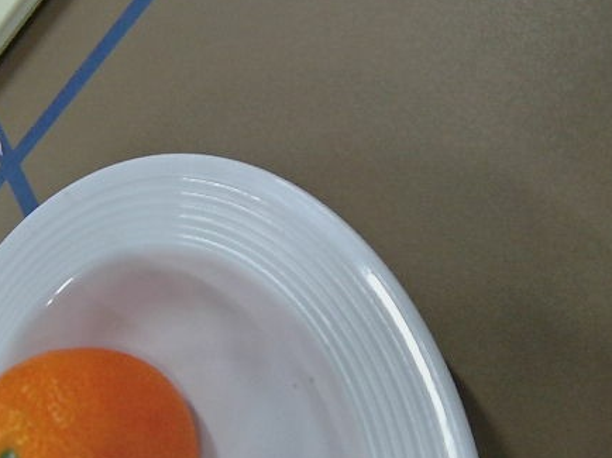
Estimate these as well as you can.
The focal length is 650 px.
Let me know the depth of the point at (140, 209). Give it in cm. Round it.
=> 22 cm
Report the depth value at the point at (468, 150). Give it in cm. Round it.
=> 20 cm
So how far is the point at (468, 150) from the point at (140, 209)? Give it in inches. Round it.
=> 4 in
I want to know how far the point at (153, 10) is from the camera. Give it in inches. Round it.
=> 11 in
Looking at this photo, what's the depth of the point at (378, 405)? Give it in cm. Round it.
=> 16 cm
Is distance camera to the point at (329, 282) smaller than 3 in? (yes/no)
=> no
